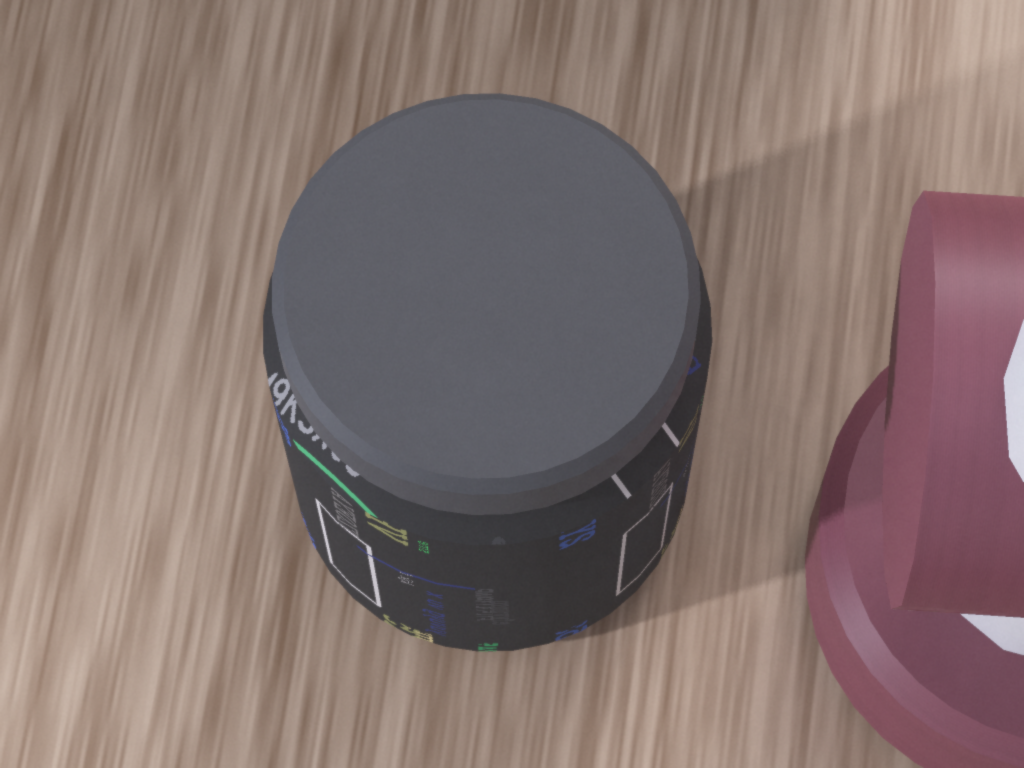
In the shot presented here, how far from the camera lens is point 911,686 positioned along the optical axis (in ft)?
1.659

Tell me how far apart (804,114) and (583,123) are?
0.116 metres

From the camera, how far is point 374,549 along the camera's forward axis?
491 millimetres

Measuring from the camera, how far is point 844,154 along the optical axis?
0.574m

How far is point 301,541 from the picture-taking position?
0.550m

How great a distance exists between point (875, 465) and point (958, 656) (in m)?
0.037

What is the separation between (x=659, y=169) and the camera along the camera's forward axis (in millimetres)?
574

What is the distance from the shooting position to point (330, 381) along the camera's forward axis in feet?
1.500

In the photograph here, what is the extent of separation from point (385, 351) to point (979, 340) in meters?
0.093

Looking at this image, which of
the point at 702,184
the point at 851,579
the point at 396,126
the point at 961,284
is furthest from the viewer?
the point at 702,184

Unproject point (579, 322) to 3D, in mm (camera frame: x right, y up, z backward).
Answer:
(10, 10, -460)

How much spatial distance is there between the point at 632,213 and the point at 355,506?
0.064m

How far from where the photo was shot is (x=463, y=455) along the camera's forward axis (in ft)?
1.487

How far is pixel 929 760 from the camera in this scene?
52.5 centimetres

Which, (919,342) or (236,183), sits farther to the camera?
(236,183)

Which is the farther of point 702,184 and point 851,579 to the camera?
point 702,184

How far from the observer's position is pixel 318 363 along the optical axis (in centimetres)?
45.8

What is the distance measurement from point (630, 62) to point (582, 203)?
120 mm

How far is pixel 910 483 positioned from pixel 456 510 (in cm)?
7.1

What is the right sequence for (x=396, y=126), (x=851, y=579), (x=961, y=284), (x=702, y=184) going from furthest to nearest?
(x=702, y=184) → (x=851, y=579) → (x=396, y=126) → (x=961, y=284)

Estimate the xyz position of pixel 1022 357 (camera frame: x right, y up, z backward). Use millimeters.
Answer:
(71, 4, -412)

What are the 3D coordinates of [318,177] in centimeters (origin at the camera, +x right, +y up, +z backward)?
(-3.1, 3.3, -46.9)
